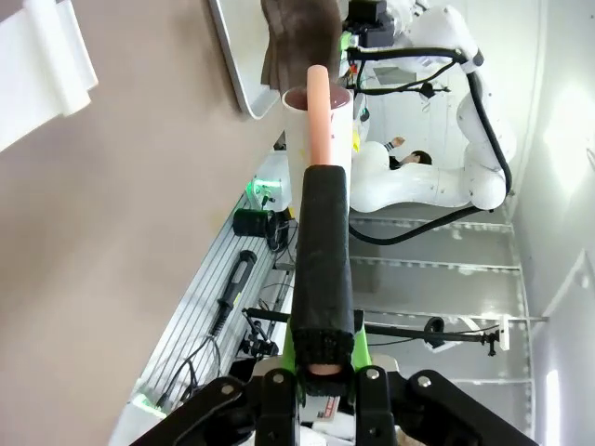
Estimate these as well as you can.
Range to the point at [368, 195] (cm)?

Depth: 86.6 centimetres.

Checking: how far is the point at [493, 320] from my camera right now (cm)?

That's 273.4 centimetres.

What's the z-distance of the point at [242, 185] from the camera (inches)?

The point at [242, 185] sits about 25.9 inches away.

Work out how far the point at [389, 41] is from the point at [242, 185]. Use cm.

Estimated: 38.7 centimetres.

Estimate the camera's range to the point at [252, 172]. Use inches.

That's 27.3 inches.

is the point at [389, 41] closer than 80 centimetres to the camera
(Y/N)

Y

